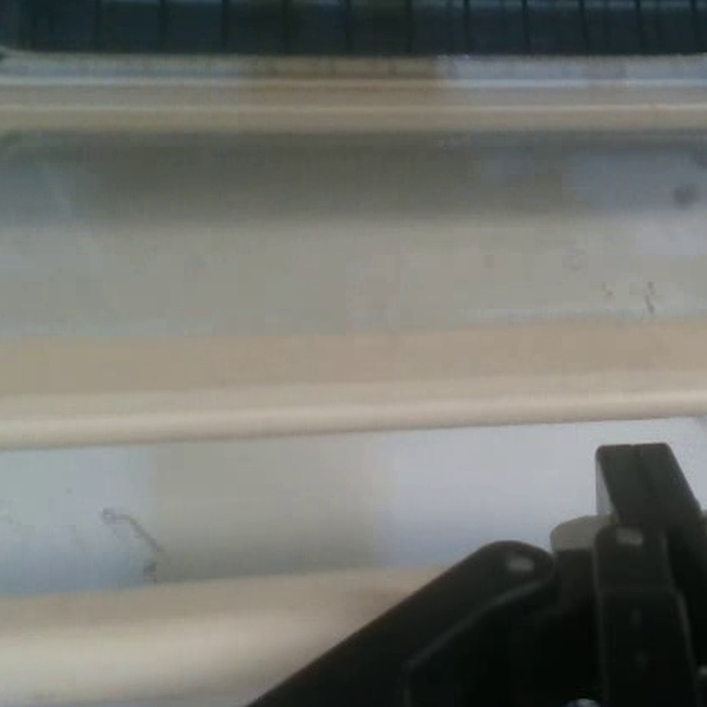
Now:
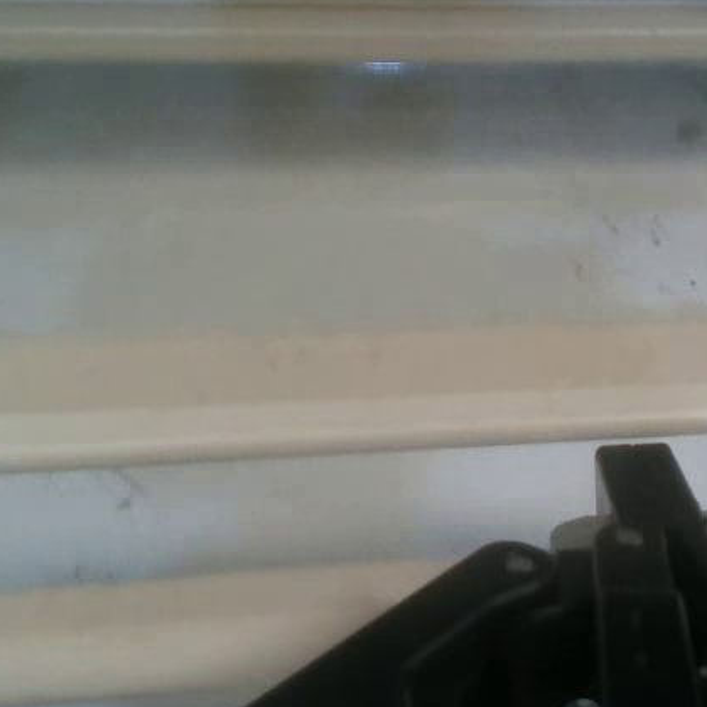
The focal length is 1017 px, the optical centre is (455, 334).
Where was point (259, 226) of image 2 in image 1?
[272, 293]
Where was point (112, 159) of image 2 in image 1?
[133, 226]
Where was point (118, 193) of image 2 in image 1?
[140, 260]
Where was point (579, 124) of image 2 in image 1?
[579, 189]
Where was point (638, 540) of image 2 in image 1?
on the gripper
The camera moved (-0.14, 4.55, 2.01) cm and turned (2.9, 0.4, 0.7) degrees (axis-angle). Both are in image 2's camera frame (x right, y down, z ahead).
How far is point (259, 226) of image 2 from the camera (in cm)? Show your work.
In image 1: (272, 293)
Lens distortion: small
Without the rotation = (272, 293) rotated by (-2.9, -0.4, -0.7) degrees = (265, 347)
Disparity in y = 347 - 226 = 121 px
Pixels from centre = 347 - 334 = 13 px
Depth = (focal length × move down - pixels from centre × move ahead) / disparity = (1017 × 4.55 - 13 × 2.01) / 121 = (4627.35 - 26.13) / 121 = 4601.22 / 121 = 38.0 cm
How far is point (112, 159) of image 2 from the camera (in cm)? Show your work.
In image 1: (133, 226)
Lens distortion: small
Without the rotation = (133, 226) rotated by (-2.9, -0.4, -0.7) degrees = (125, 282)
Disparity in y = 282 - 159 = 123 px
Pixels from centre = 282 - 334 = -52 px
Depth = (focal length × move down - pixels from centre × move ahead) / disparity = (1017 × 4.55 - (-52) × 2.01) / 123 = (4627.35 - (-104.52)) / 123 = 4731.87 / 123 = 38.5 cm
